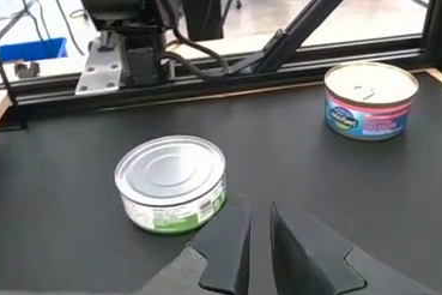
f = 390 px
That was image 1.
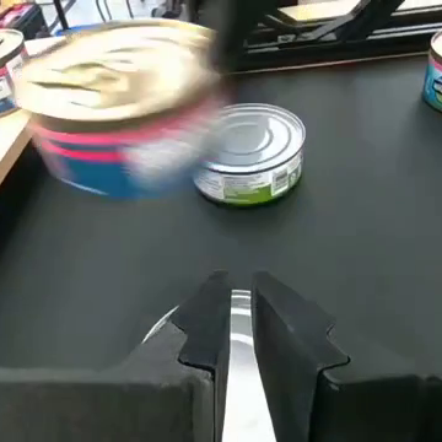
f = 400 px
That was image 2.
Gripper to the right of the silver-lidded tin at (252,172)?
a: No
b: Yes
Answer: a
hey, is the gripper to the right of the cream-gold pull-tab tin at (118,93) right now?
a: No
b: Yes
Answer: b
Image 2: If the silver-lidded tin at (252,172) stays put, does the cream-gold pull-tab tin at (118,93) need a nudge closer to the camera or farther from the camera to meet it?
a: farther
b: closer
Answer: a
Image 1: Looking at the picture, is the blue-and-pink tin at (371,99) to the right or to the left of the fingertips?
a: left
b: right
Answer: b
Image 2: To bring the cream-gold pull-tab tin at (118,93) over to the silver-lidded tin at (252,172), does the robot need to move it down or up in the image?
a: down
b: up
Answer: a
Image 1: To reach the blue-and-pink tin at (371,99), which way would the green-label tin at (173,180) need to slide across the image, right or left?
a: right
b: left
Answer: a
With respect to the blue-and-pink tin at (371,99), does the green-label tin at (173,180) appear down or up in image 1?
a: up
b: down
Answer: b
